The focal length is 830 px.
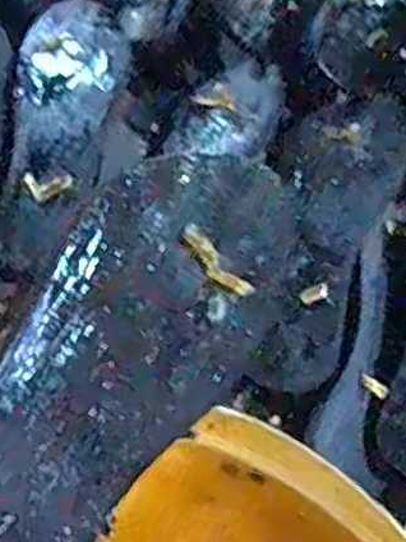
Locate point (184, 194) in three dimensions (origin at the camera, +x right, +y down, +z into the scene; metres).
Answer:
(-0.014, -0.057, 0.635)

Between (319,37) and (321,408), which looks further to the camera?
(319,37)

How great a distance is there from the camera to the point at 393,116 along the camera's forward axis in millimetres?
634

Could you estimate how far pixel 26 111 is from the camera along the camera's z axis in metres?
0.67

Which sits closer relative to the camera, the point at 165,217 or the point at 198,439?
the point at 198,439

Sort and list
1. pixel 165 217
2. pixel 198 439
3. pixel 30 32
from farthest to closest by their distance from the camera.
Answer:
pixel 30 32 → pixel 165 217 → pixel 198 439

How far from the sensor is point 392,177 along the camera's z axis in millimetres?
621

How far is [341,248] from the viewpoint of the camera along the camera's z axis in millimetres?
606

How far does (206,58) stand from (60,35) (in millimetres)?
121

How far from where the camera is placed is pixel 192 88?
66.7 cm

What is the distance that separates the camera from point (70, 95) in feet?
2.20

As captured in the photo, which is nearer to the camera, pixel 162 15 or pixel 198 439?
pixel 198 439

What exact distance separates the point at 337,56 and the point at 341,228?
0.14m

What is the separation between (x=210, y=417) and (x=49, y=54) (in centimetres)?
33.8

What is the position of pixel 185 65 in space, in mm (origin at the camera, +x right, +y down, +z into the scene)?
(-14, -162, 672)

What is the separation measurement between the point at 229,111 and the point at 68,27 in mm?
152

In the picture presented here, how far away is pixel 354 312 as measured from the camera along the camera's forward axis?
583 millimetres

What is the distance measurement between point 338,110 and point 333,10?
0.270 ft

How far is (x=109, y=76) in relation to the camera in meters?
0.68

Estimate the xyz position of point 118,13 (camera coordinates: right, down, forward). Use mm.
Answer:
(-69, -207, 688)

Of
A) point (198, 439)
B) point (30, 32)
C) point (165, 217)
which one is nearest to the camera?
point (198, 439)

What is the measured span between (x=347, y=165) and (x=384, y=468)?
0.738 ft

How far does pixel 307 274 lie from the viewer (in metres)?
0.59
